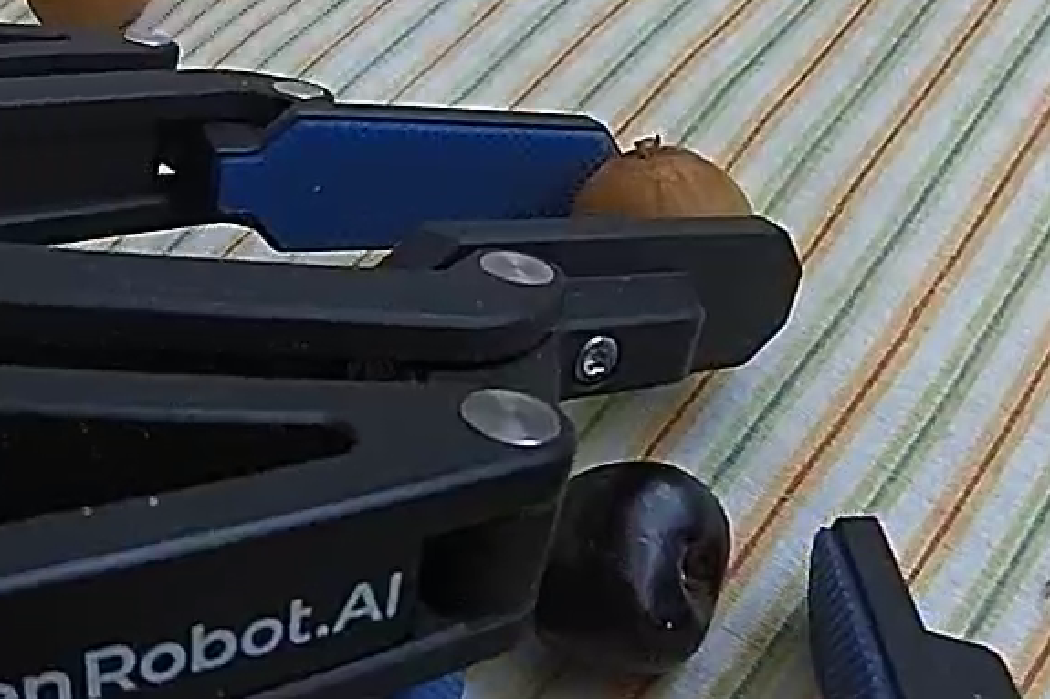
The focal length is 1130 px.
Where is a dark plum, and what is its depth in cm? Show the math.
Location: (632, 568)
Opposite edges: (608, 668), (665, 465)
Size in the image = √((665 − 608)² + (668 − 465)²) = 211 px
Physical size ≈ 2.3 cm
Depth = focal length × physical size ÷ size in the image = 1130 × 2.3 ÷ 211 = 12.3 cm
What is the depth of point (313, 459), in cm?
6.9
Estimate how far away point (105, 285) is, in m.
0.076
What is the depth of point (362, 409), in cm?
7.3
